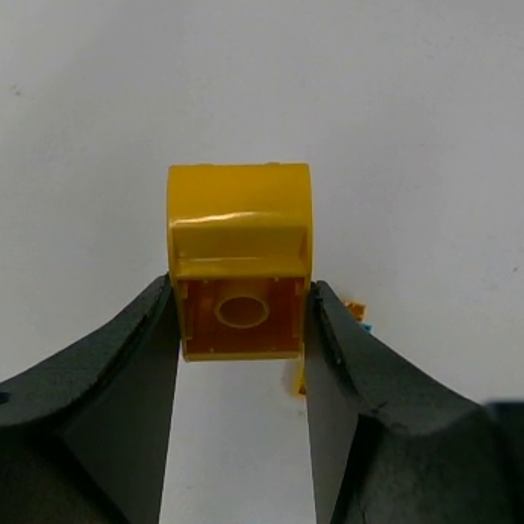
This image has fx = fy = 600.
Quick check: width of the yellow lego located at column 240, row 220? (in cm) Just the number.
3.1
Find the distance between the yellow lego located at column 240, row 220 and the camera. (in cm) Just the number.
12.3
